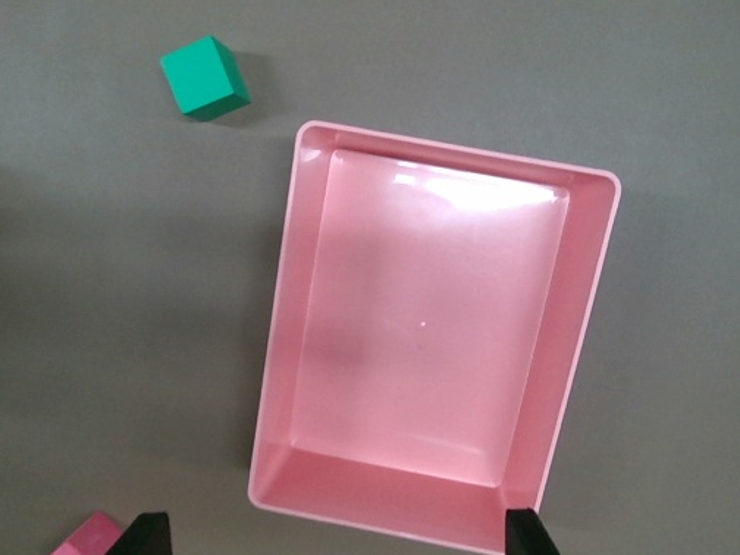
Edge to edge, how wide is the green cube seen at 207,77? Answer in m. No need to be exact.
Somewhere near 0.06 m.

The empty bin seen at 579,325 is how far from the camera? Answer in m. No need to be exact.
Roughly 0.43 m from the viewpoint.

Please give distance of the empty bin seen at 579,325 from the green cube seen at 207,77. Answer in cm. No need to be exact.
approx 36 cm

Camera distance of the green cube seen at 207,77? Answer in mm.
The camera is 467 mm from the green cube seen at 207,77.

